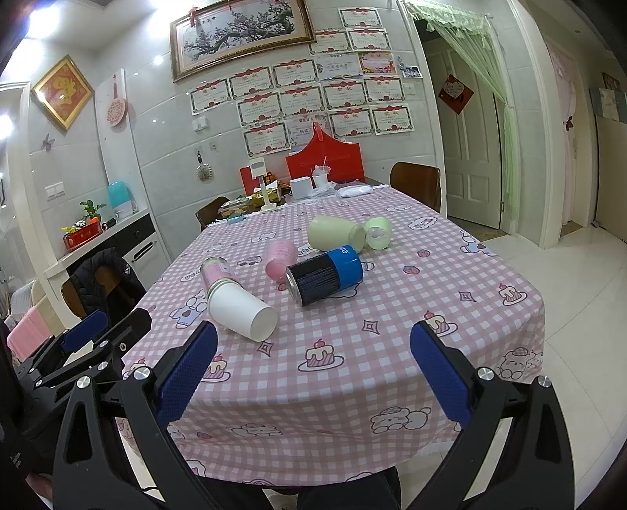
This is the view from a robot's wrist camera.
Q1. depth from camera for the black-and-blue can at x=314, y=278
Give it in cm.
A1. 35.5 cm

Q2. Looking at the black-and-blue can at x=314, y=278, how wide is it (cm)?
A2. 6.3 cm

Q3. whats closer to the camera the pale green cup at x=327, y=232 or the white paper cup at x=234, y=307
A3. The white paper cup

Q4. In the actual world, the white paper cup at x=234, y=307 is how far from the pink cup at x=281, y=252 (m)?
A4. 0.167 m

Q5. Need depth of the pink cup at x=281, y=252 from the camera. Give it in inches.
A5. 17.9 in

